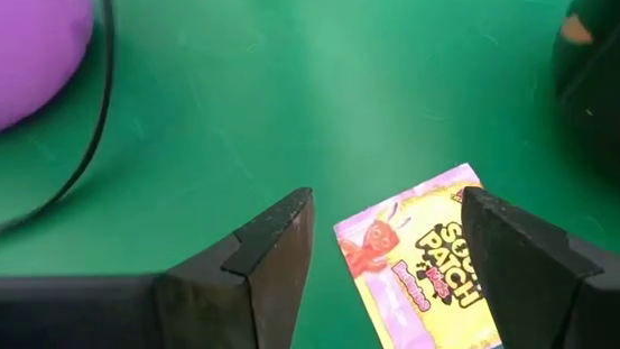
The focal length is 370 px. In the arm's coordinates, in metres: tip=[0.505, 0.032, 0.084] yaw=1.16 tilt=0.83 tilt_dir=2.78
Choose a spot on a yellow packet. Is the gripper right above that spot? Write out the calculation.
Yellow packet: pixel (420, 263)
Spot straight below the gripper: (383, 256)
Error right in the picture ≈ 0.019 m
Error up in the picture ≈ -0.003 m
Picture right, in the arm's axes = (cos(yaw), sin(yaw)) = (cos(1.16), sin(1.16)) = (0.399, 0.917)
Picture up, in the arm's axes = (-sin(yaw), cos(yaw)) = (-0.917, 0.399)
Move = error right × picture right + error up × picture up = 0.019 × (0.399, 0.917) + (-0.003) × (-0.917, 0.399) = (0.010, 0.016) m
New position = tip + move = (0.505, 0.032) + (0.010, 0.016) = (0.515, 0.048) m
Distance to move = √(0.010² + 0.016²) = 0.019 m
Lined up (within 0.02 m)? 0.019 < 0.02, so yes
